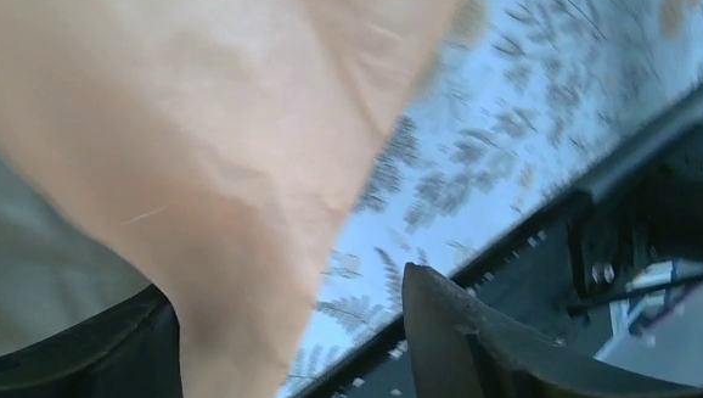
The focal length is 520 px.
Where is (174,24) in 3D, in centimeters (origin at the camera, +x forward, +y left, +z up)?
(15.7, 5.4, 5.3)

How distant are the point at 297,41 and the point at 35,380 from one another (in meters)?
0.148

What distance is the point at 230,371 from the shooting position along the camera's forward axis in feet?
0.598

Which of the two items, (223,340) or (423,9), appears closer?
(223,340)

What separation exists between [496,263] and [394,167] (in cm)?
9.5

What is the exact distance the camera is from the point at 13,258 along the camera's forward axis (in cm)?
13.9

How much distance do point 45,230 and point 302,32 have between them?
107mm

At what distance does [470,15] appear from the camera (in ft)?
0.806

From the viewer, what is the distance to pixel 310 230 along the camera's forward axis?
200 millimetres

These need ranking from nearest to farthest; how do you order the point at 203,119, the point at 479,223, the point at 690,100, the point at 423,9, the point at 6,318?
the point at 6,318, the point at 203,119, the point at 423,9, the point at 479,223, the point at 690,100

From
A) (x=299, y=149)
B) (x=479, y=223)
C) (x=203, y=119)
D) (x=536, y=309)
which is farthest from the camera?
(x=536, y=309)

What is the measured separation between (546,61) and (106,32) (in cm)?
23.0

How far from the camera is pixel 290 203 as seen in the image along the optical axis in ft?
0.633

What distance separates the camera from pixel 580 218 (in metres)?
0.330

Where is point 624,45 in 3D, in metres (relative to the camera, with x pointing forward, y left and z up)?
(0.343, -0.172, 0.097)

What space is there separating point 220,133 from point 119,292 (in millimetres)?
60

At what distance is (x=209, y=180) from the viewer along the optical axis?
0.563ft

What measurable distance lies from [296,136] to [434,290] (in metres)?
0.093

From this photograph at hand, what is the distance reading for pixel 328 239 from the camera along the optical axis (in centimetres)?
20.7

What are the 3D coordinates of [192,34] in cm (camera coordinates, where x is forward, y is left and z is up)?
(16.1, 5.0, 5.1)

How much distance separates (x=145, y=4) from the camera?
0.150 m

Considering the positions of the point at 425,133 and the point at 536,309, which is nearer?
the point at 425,133

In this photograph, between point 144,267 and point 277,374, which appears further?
point 277,374
